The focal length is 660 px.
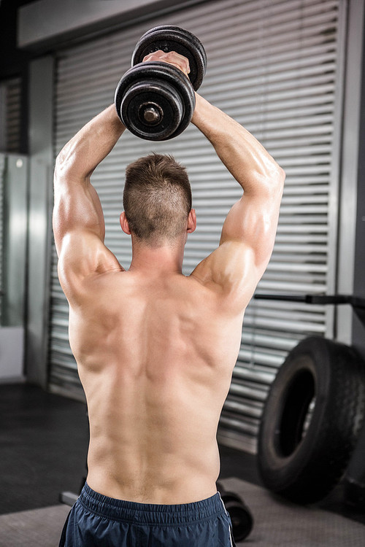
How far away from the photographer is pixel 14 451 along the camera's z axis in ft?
12.6

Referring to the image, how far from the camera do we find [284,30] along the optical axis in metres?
3.97

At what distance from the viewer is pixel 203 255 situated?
14.8 ft

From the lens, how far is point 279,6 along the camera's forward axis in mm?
3984

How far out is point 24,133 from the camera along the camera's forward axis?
6.25 meters

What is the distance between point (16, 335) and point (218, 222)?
2.62 m

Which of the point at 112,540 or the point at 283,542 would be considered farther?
the point at 283,542

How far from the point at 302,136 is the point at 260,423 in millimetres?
1681

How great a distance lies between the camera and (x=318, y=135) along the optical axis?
3785mm

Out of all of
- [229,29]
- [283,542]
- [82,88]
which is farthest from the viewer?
[82,88]

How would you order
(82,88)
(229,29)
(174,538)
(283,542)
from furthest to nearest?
(82,88)
(229,29)
(283,542)
(174,538)

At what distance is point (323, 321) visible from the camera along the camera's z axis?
380cm

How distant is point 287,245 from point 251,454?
51.2 inches

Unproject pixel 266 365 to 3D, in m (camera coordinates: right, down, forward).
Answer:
(0.52, 0.57, 4.11)

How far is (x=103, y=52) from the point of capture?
5.38 metres

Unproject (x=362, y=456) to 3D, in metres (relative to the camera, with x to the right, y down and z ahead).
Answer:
(0.82, 0.84, 3.00)

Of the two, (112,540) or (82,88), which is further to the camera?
(82,88)

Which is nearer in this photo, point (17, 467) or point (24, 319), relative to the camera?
point (17, 467)

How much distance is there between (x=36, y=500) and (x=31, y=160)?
3.80 m

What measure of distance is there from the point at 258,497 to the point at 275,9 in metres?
2.83

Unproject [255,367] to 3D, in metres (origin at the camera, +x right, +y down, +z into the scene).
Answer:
(0.46, 0.60, 4.17)

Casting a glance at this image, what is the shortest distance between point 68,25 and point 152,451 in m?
4.63

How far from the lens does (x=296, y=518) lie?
9.57 feet
